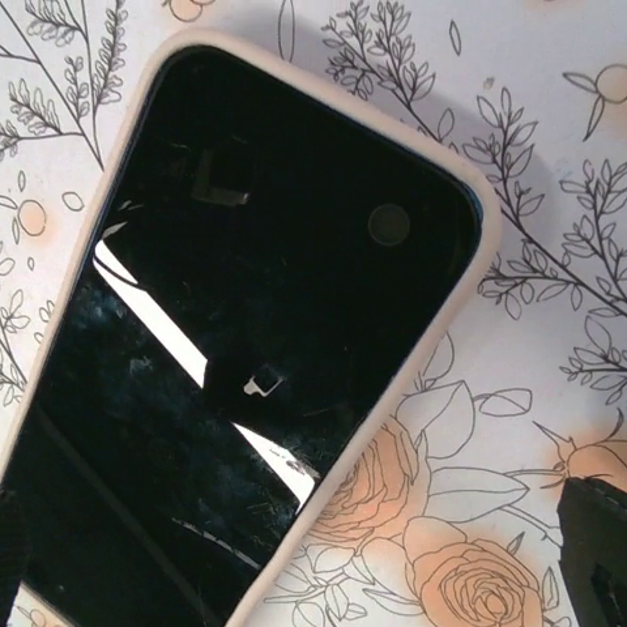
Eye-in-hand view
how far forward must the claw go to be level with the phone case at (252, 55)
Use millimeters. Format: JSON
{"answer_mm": 40}

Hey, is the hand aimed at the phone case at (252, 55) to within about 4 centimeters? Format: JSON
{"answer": false}

